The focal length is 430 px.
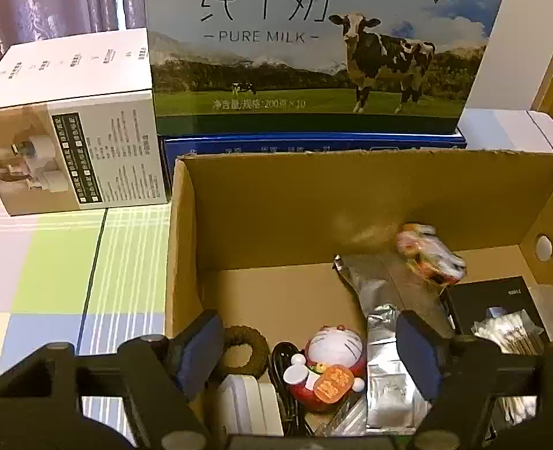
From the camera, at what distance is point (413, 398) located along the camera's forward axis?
248 millimetres

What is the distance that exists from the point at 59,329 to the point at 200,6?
0.277 m

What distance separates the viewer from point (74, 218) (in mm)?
406

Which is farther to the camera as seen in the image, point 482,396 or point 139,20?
point 139,20

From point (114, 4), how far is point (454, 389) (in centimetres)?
143.2

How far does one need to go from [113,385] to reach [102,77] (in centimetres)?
31.9

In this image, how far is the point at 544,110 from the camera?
0.601 m

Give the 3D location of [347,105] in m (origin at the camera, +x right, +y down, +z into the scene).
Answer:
(0.058, -0.099, 0.348)

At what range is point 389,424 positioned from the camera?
0.791 feet

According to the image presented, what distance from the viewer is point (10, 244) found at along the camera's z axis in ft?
1.241

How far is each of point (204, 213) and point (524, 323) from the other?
25.1 centimetres

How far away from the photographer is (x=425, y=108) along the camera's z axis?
35.5cm

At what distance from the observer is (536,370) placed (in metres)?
0.077

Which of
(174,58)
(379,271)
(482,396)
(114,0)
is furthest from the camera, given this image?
(114,0)

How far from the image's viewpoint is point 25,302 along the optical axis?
1.115 ft

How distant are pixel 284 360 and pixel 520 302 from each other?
19.8 centimetres

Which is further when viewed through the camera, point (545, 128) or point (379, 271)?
point (545, 128)

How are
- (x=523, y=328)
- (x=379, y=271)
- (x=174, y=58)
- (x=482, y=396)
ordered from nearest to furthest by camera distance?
(x=482, y=396), (x=523, y=328), (x=174, y=58), (x=379, y=271)

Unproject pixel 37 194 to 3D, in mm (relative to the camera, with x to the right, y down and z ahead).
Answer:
(-238, -28, 383)

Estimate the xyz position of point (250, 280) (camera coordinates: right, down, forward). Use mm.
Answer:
(-23, 48, 372)

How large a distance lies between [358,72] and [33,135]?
11.16 inches

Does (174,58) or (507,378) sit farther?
(174,58)

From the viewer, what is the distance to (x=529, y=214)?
370 millimetres
